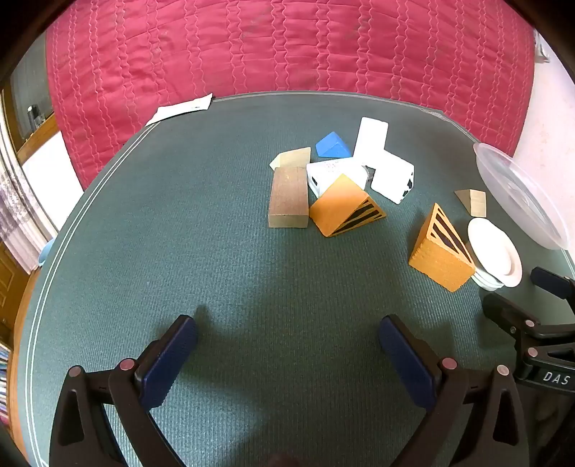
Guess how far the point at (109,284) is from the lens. It's roughly 127 mm from the lens.
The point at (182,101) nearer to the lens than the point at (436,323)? no
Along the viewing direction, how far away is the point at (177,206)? It's 177 mm away.
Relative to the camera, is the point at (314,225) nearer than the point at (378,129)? yes
